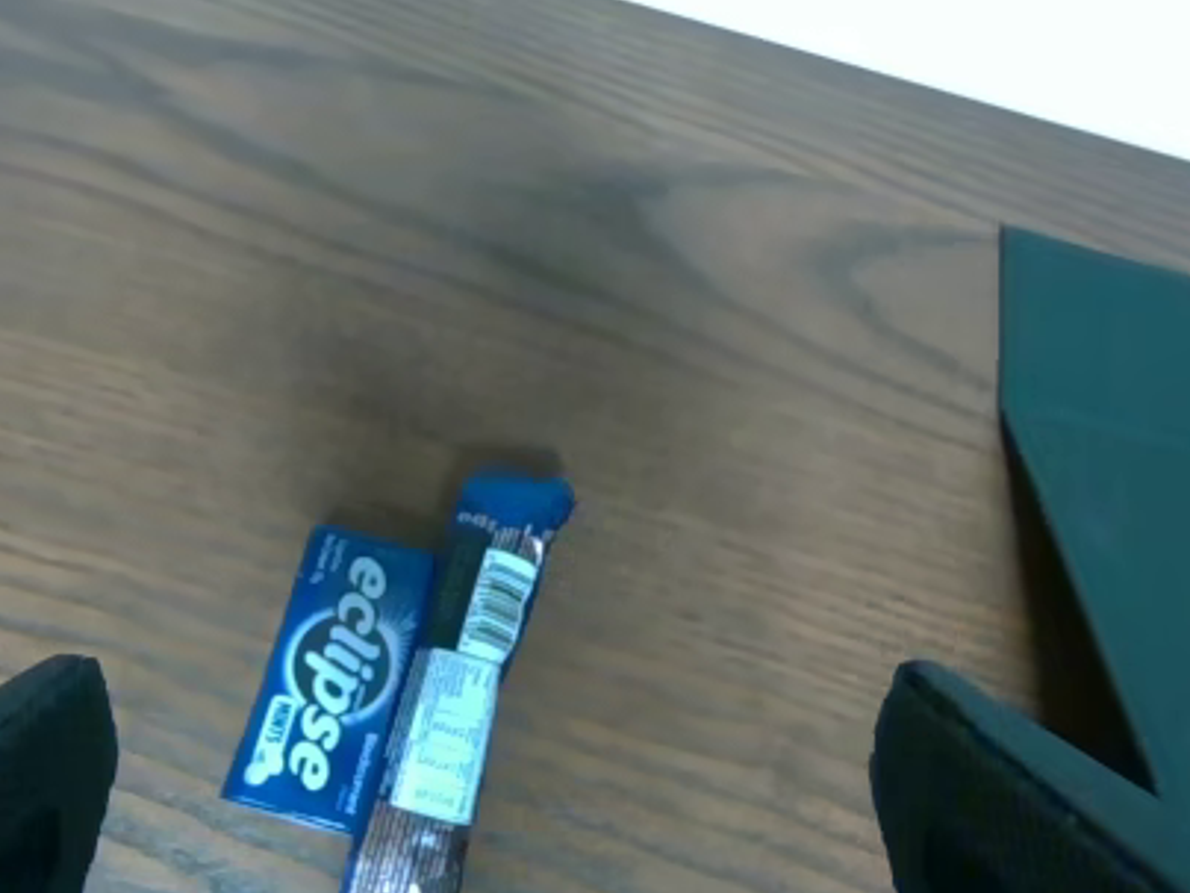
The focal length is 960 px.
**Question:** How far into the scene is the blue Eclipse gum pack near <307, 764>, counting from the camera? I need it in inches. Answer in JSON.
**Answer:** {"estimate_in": 9.8}

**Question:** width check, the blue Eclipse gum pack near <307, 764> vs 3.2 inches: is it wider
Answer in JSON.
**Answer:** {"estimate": false}

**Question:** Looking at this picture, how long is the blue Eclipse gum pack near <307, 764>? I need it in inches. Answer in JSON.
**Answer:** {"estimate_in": 2.9}

